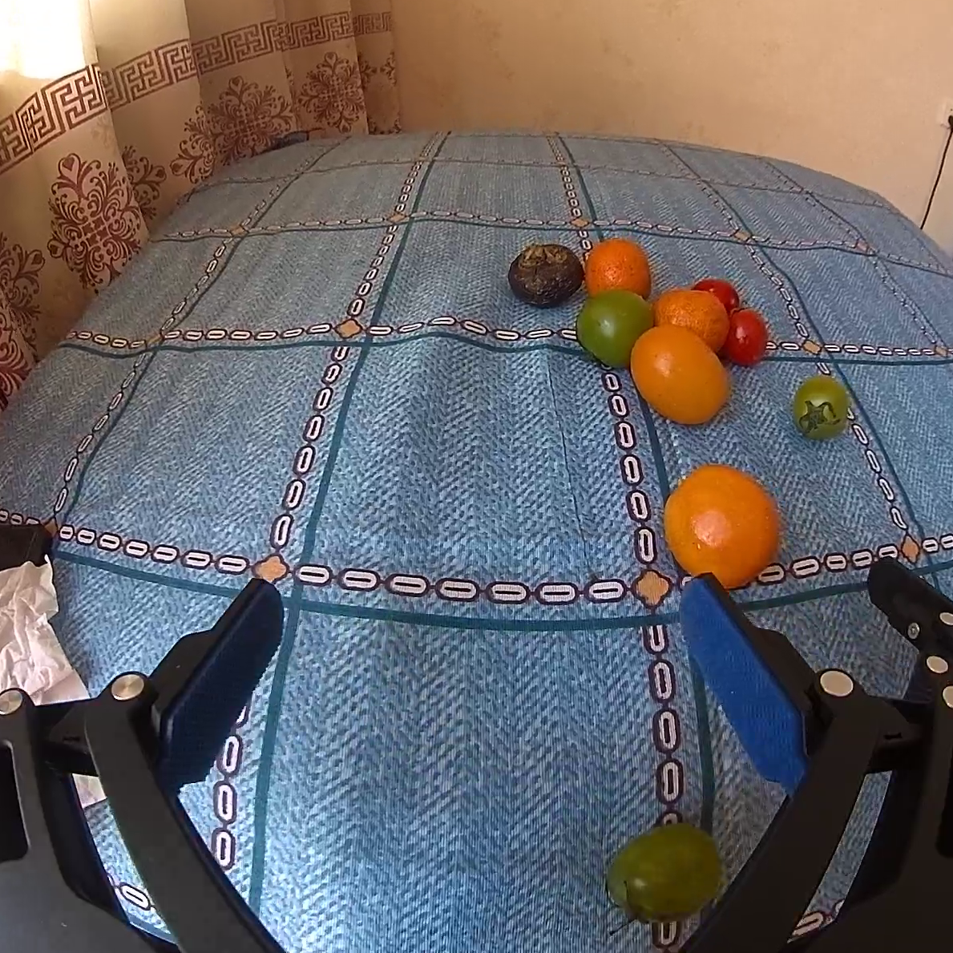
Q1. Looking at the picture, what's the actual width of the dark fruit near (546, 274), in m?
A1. 0.039

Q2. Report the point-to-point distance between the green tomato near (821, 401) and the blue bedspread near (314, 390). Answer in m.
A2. 0.223

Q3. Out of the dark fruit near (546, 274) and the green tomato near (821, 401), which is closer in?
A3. green tomato

